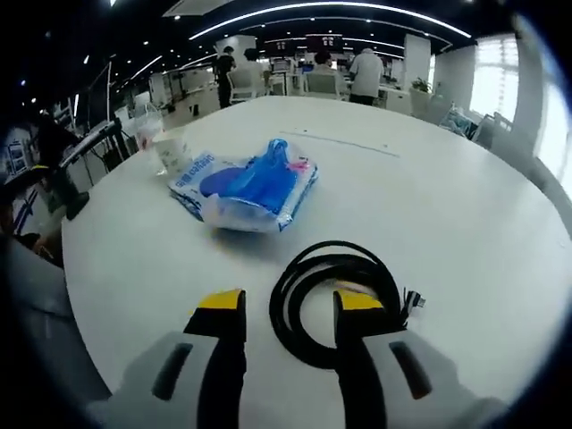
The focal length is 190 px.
Distance from the spot at pixel (x=267, y=275) to the spot at pixel (x=304, y=208)? (Unit: meters) Answer in JSON. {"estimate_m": 0.100}
Which one is more distant from the lens: the spot at pixel (x=144, y=242) or the spot at pixel (x=144, y=189)? Answer in JSON. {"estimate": "spot at pixel (x=144, y=189)"}
Straight-line distance, the spot at pixel (x=144, y=242) to the spot at pixel (x=265, y=370)? (Unit: meters) Answer in JSON. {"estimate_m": 0.213}
Compute the depth of the spot at pixel (x=251, y=290) in camera coordinates. (Unit: meters) Answer in JSON. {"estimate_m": 0.157}
Judging by depth only, is the spot at pixel (x=267, y=275) nearer to the viewer than the spot at pixel (x=265, y=370)? Answer in JSON. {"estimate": false}
Give the depth of the spot at pixel (x=304, y=208) relative to the camera. (Unit: meters) Answer in JSON. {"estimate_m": 0.235}
I'm wondering how far the spot at pixel (x=251, y=290) is from the spot at pixel (x=383, y=222). (Unit: meters) Answer in JSON. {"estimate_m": 0.169}
From where this photo was taken, how far away is the spot at pixel (x=383, y=222)? (Unit: meters) Answer in JSON. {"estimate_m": 0.211}
